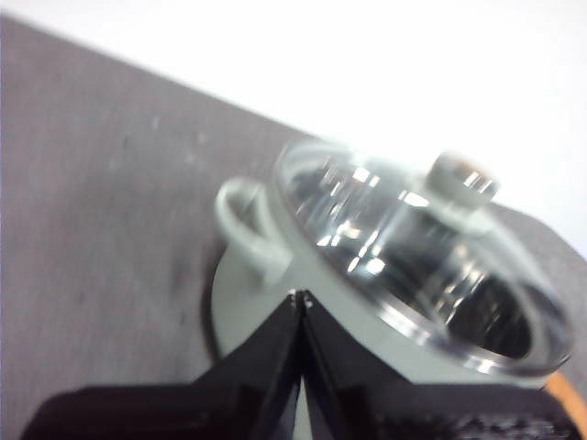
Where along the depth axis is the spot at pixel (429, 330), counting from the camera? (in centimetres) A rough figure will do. roughly 20 centimetres
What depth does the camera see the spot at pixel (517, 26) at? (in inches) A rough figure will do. roughly 30 inches
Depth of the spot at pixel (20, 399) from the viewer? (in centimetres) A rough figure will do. roughly 23 centimetres
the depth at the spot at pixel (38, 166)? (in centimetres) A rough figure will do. roughly 38 centimetres
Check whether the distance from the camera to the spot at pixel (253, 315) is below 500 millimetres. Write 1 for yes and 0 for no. 1
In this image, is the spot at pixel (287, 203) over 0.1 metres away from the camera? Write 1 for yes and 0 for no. 1
